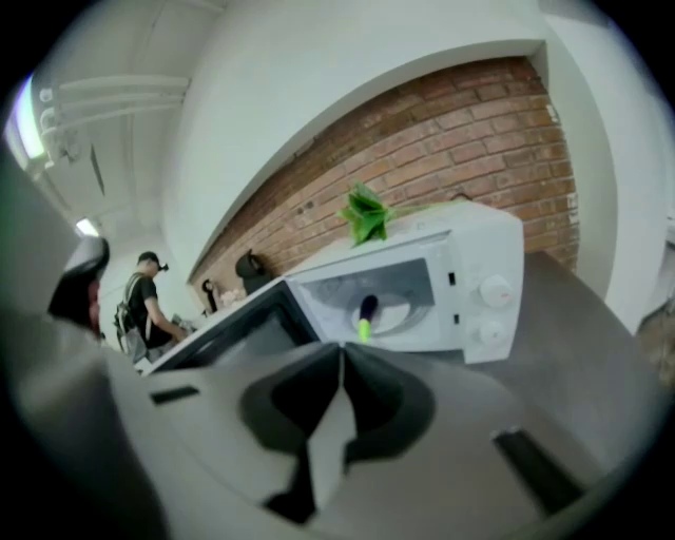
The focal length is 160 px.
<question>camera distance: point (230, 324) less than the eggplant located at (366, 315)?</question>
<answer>Yes.</answer>
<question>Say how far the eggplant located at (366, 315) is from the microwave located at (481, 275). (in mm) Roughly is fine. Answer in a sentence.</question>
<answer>Taking depth into account, the eggplant located at (366, 315) and the microwave located at (481, 275) are 264 mm apart.</answer>
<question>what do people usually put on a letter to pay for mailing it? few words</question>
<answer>A postage stamp</answer>
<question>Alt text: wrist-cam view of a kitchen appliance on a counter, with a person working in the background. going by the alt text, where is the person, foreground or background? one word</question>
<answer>Background</answer>
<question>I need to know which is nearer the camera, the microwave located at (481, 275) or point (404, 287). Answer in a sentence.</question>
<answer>Of the microwave located at (481, 275) and point (404, 287), nearest the camera position is the microwave located at (481, 275).</answer>
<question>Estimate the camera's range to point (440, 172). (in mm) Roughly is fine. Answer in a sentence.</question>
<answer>From the viewpoint of this photo, point (440, 172) is 420 mm away.</answer>
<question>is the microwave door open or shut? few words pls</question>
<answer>Wide open</answer>
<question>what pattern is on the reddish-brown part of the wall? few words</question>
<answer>Brick pattern</answer>
